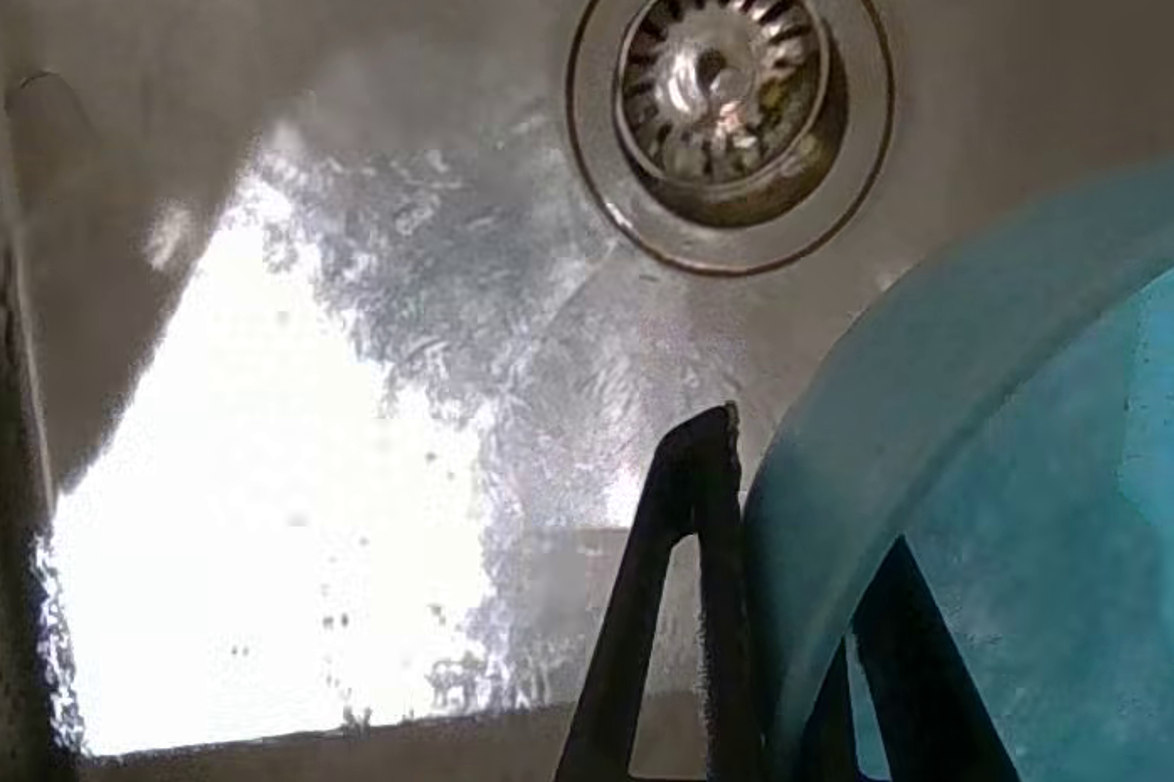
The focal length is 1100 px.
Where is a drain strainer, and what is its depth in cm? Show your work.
Pixel: (732, 68)
Opposite edges: (582, 21), (875, 168)
Apparent span = sqrt((875 - 582)^2 + (168 - 21)^2) = 328 px
Physical span ≈ 11.6 cm
Distance = focal length * physical span / apparent span = 1100 * 11.6 / 328 = 38.9 cm
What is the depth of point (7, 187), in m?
0.321
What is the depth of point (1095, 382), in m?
0.149
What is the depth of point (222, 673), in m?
0.375
